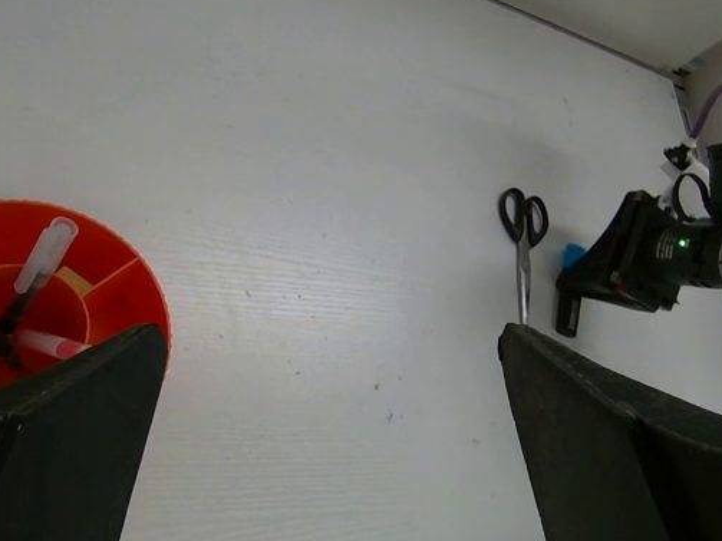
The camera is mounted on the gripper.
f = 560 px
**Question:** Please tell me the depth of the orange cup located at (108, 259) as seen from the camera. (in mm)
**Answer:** It's 315 millimetres away.

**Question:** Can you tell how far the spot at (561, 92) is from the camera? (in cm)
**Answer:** Somewhere near 72.0 centimetres.

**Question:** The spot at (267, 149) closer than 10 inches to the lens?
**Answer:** nope

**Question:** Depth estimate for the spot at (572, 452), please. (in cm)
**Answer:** That's 10.4 centimetres.

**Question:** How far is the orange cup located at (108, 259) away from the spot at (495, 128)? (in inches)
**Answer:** My estimate is 18.2 inches.

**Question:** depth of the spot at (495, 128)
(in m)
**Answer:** I'd estimate 0.635 metres.

